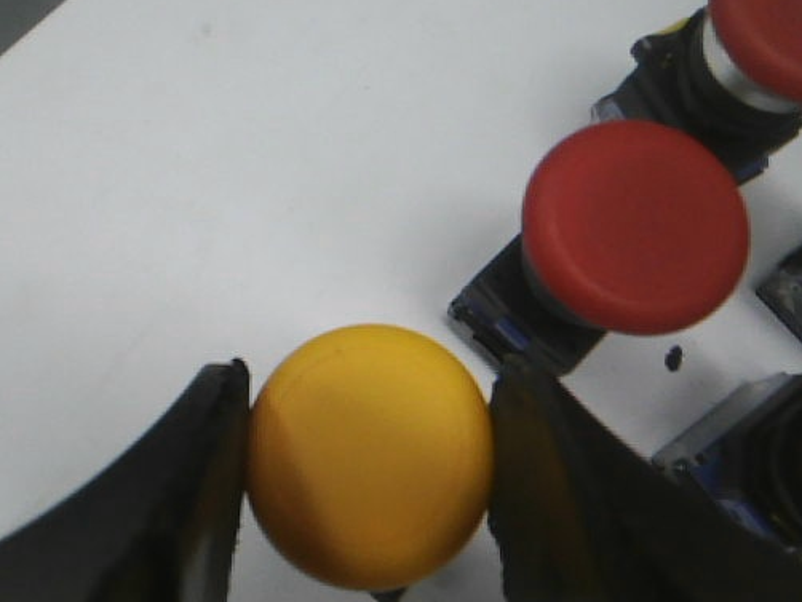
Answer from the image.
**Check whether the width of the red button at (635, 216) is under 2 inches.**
yes

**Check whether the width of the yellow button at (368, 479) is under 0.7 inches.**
no

